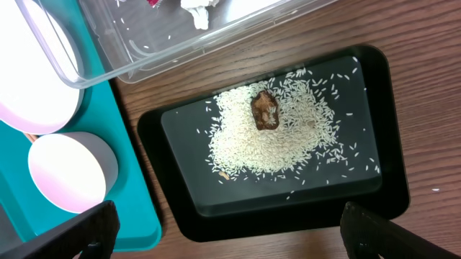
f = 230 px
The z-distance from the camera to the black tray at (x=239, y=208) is 13 in.
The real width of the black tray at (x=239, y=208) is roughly 7 in.
